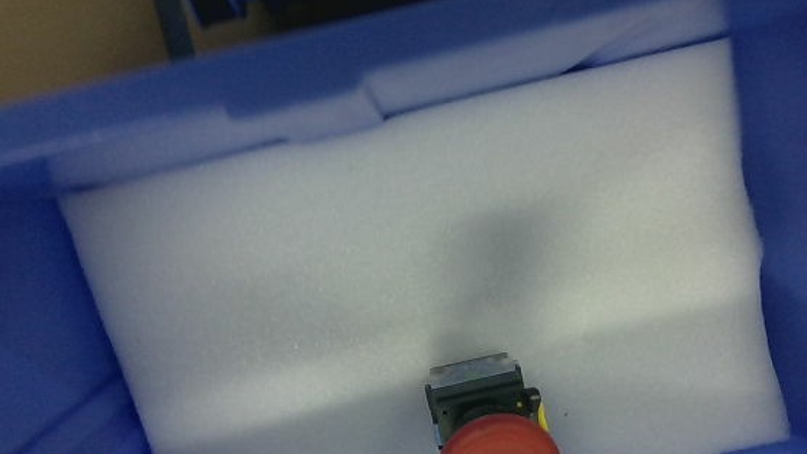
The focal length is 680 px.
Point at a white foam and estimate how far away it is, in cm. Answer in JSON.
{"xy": [559, 222], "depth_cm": 26.7}
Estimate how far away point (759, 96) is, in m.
0.259
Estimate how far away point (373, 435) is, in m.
0.275
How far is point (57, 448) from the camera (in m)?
0.223
